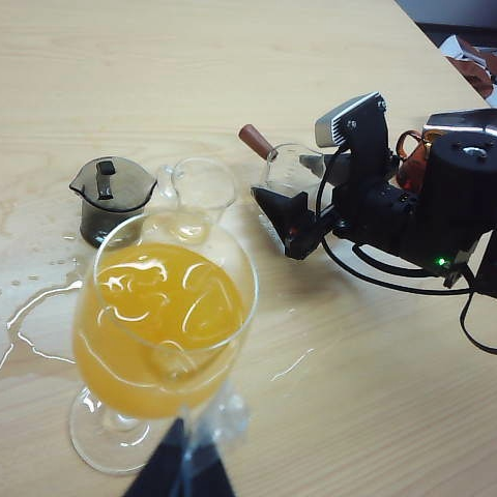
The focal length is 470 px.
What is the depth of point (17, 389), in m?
0.33
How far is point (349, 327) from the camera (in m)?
0.44
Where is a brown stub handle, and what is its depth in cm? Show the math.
Location: (250, 135)
Edges: (242, 128), (268, 154)
Span in the image = sqrt((268 - 242)**2 + (154 - 128)**2) = 37 px
Real span ~ 4.0 cm
Depth = focal length * real span / span in the image = 470 * 4.0 / 37 = 50.8 cm
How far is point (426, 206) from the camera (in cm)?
35.6
